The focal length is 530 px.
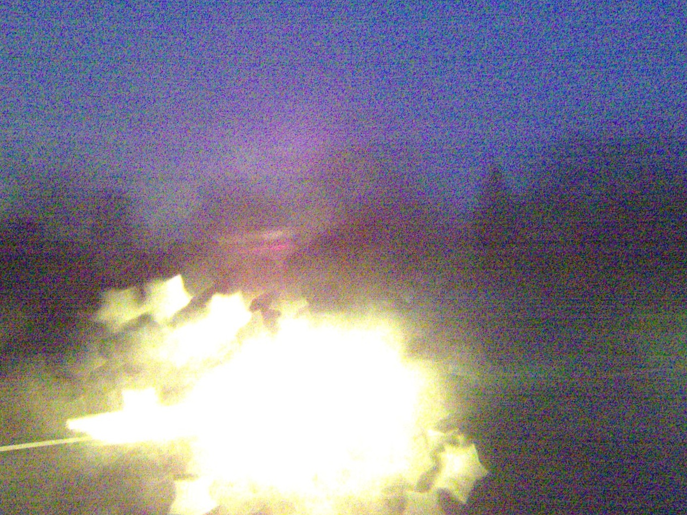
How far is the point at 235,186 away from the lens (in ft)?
46.8

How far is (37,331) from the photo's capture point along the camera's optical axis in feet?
28.3

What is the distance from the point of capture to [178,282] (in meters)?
12.0

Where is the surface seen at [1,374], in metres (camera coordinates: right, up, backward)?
(-4.63, -1.51, -6.65)

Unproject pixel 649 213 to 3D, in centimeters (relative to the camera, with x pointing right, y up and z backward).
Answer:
(1499, 204, -2865)

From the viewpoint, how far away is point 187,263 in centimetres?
1225

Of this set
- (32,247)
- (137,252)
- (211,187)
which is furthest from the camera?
(211,187)

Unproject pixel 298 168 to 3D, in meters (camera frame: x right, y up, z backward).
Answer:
(-1.61, 2.95, -18.59)

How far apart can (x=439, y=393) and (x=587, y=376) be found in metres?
1.93

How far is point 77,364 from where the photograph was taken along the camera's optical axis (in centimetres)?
742

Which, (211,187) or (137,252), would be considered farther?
(211,187)

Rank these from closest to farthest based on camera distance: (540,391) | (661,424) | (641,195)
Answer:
(540,391) < (661,424) < (641,195)

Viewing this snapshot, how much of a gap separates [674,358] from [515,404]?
965 cm

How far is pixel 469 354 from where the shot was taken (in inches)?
183

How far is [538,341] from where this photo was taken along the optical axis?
5238mm

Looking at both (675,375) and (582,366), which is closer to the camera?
(582,366)

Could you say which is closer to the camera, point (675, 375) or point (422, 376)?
point (422, 376)

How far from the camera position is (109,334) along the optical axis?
9260 mm

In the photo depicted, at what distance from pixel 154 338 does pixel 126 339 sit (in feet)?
1.60

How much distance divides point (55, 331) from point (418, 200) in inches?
450

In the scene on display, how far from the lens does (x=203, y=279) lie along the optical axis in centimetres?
1192

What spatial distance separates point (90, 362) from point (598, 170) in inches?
1065

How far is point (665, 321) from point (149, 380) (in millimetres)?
18792
